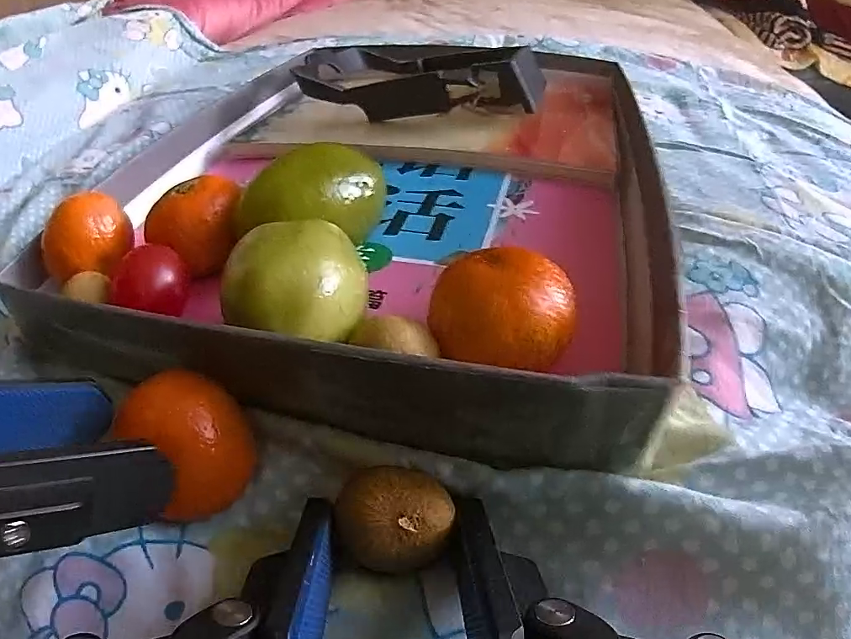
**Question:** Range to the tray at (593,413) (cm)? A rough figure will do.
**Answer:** 10 cm

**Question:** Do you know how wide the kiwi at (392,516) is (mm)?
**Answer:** 26 mm

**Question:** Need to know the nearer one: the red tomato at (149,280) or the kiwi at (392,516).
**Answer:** The kiwi

